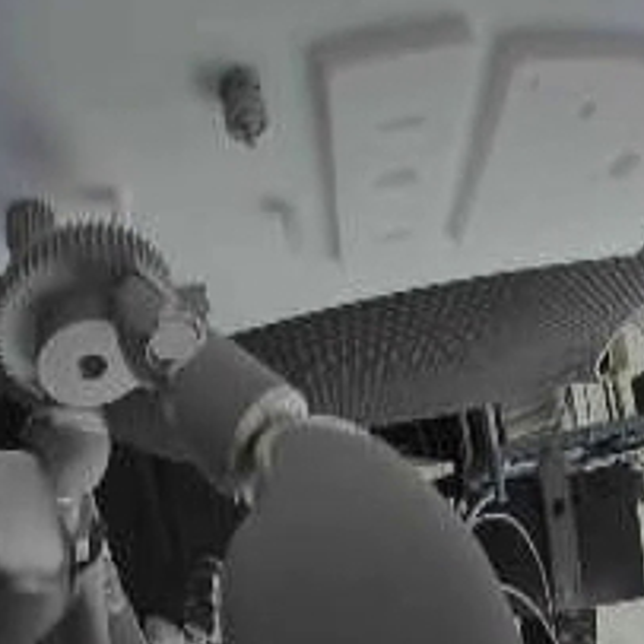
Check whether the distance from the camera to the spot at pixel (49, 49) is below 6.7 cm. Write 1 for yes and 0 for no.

0

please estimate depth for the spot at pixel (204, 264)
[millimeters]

221 mm

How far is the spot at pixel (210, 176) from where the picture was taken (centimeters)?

16.9 cm

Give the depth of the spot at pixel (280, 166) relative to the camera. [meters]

0.176 m

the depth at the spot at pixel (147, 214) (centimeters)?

17.6 cm

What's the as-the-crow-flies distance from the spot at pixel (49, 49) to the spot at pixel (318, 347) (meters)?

0.281 m

